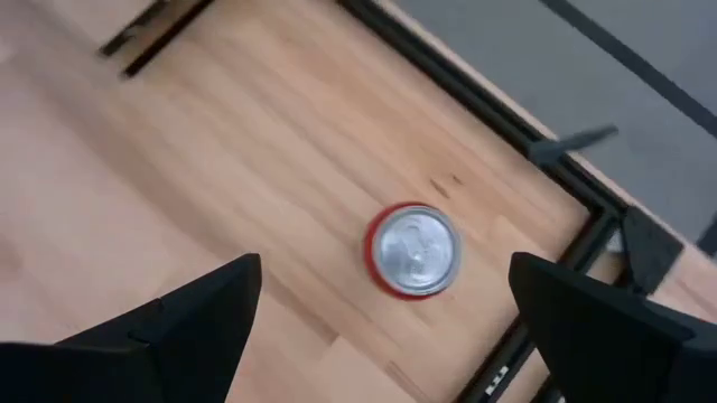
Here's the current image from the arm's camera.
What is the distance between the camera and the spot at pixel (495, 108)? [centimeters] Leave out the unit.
37
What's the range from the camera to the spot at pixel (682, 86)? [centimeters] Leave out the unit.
133
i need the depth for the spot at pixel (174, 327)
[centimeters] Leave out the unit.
6
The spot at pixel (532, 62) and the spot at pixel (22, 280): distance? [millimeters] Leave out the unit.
1483
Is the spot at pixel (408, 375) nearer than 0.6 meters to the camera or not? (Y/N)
Y
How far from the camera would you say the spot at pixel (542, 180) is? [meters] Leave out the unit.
0.37
